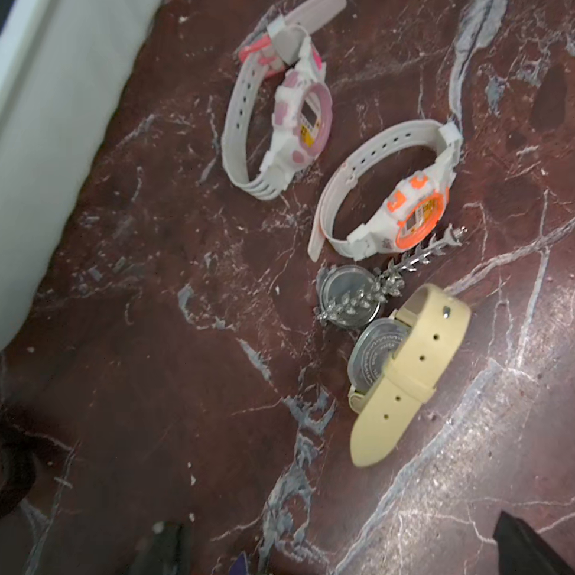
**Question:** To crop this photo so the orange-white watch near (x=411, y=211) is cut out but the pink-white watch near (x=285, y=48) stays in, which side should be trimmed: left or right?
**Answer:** right

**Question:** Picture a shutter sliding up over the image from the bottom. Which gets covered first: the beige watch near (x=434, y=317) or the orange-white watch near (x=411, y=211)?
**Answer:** the beige watch

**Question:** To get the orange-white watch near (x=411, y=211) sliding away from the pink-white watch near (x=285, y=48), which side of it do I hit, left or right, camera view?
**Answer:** left

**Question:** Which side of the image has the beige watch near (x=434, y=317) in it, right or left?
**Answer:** right

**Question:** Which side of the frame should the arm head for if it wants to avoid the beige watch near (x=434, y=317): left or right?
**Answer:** left

